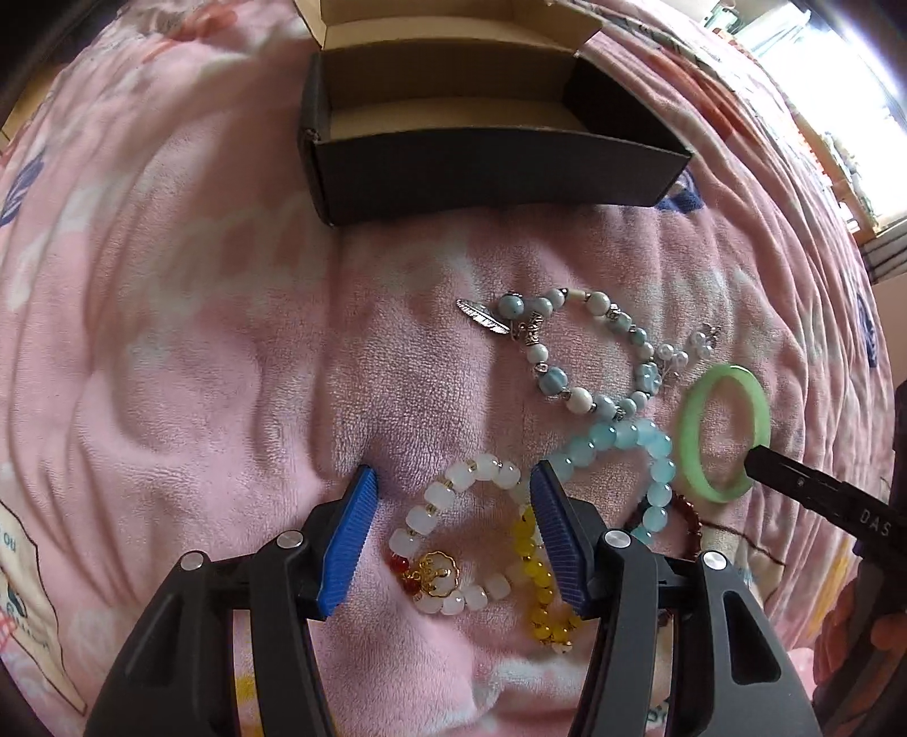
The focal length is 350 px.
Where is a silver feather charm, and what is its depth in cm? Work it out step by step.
Position in the image: (482, 318)
Edges: (458, 299), (508, 334)
Apparent span = sqrt((508 - 458)^2 + (334 - 299)^2) = 61 px
True span: about 2.2 cm
Depth = focal length * true span / apparent span = 350 * 2.2 / 61 = 12.6 cm
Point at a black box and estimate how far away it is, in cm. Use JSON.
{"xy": [488, 165], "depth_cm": 9.4}
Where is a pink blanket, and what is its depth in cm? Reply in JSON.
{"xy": [170, 341], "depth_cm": 9.5}
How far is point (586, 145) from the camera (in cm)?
8.9
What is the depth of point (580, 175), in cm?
10.4
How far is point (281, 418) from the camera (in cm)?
10.6
